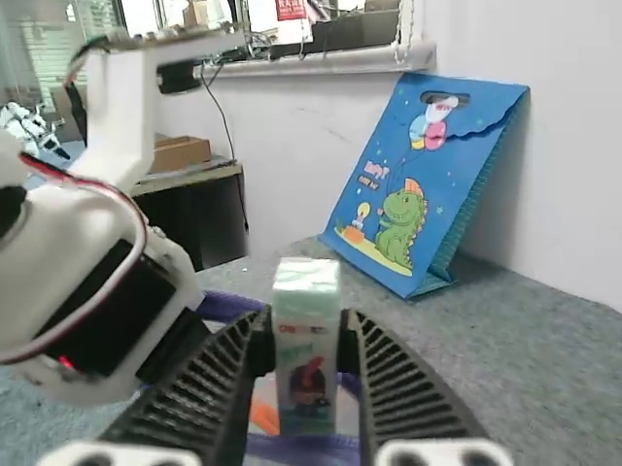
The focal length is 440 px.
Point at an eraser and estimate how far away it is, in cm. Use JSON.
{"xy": [306, 341], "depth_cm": 11.7}
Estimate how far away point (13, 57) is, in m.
2.088
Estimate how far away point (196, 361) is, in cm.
9.7
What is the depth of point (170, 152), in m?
1.169
